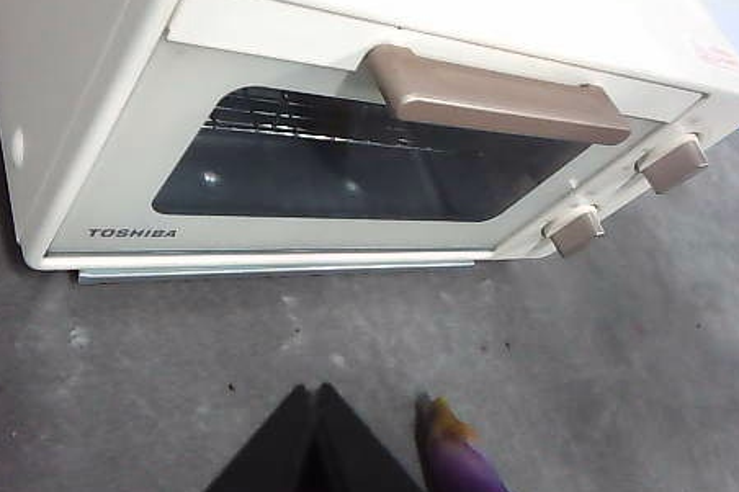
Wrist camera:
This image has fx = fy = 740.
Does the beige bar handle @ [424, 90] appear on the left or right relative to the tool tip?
right
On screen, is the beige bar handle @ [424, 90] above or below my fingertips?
above
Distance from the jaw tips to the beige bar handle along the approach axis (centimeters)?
15.1 centimetres
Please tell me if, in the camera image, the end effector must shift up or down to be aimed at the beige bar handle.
up
